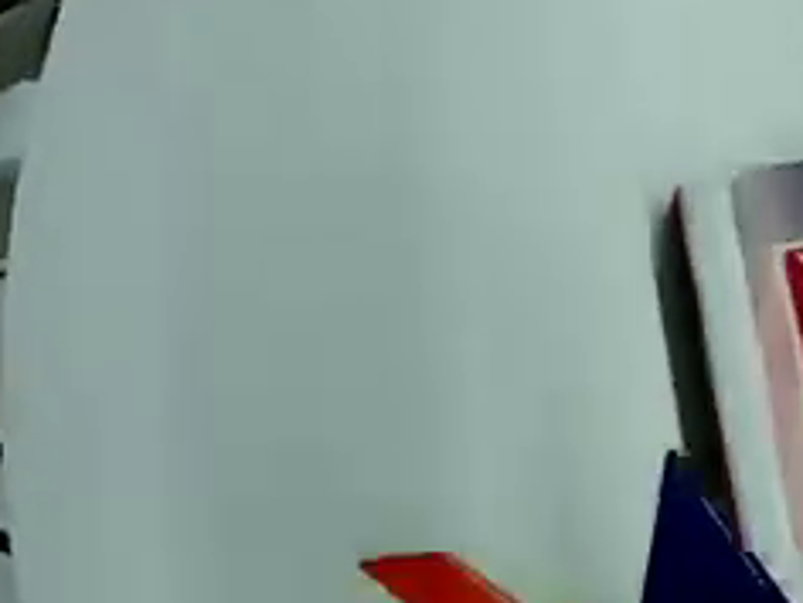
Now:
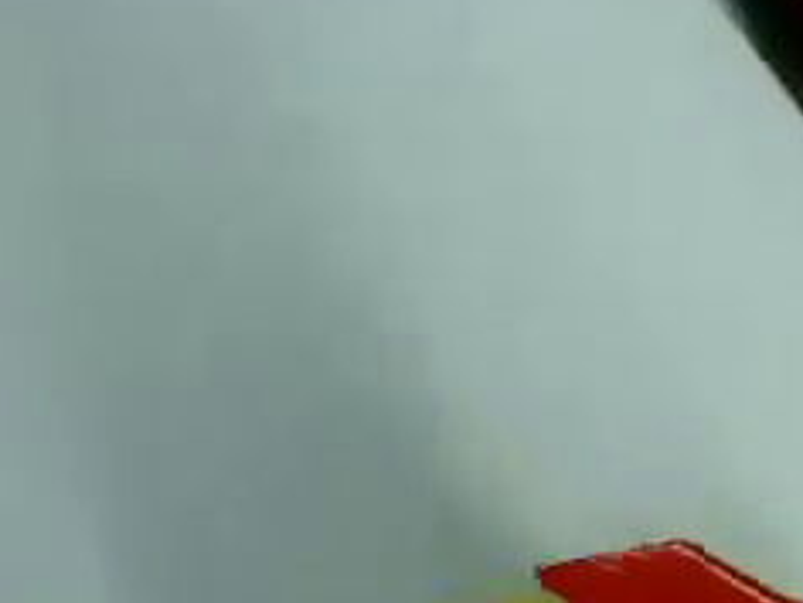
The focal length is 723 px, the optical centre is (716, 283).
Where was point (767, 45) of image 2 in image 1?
[663, 272]
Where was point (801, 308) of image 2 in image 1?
[596, 450]
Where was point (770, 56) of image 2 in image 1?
[661, 280]
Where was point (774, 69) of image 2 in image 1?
[658, 291]
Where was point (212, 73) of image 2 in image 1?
[316, 115]
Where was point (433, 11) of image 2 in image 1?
[468, 150]
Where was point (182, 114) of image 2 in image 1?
[286, 133]
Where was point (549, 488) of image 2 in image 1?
[408, 481]
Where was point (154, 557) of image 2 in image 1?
[165, 405]
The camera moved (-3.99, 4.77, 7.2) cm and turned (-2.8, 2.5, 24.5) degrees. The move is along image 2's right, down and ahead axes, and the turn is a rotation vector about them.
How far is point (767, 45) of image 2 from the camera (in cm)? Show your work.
Match in image 1: (663, 272)
Lens distortion: too large to triangulate
Depth ≈ 15.4 cm
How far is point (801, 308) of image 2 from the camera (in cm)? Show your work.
Match in image 1: (596, 450)
Lens distortion: small
Without the rotation = (596, 450) rotated by (2.8, -2.5, -24.5) degrees = (638, 456)
Shift in x = 638 - 801 = -163 px
Pixels from centre = 638 - 716 = -78 px
Depth = (focal length · move right - pixels from centre · move ahead) / shift = (723 · (-3.99) - (-78) · 7.2) / (-163) = (-2884.77 - (-561.6)) / (-163) = -2323.17 / (-163) = 14.3 cm
